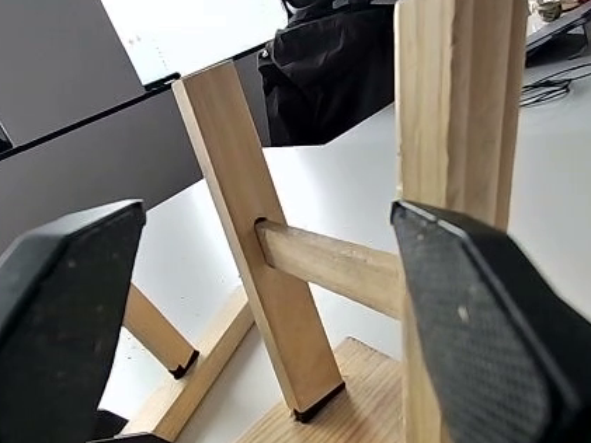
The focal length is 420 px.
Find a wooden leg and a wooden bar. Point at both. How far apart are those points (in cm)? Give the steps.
Wooden leg: pixel (211, 94), depth ~ 24.9 cm
Wooden bar: pixel (357, 272), depth ~ 19.3 cm
Difference in the image plane ~ 12.0 cm
Depth difference = 24.9 - 19.3 = 5.6 cm
Straight-line distance = sqrt(difference in the image plane**2 + depth difference**2) = sqrt(12.0**2 + 5.6**2) = 13.2 cm
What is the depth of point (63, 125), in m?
1.360
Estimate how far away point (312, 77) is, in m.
1.034
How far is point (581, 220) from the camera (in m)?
0.360
